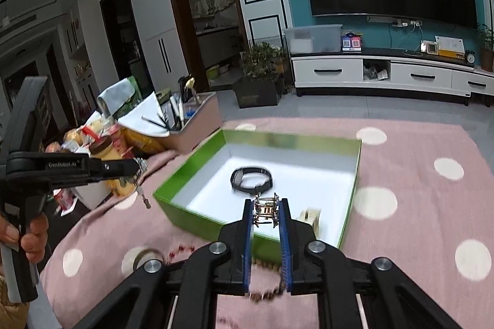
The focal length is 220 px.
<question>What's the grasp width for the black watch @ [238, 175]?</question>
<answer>72 millimeters</answer>
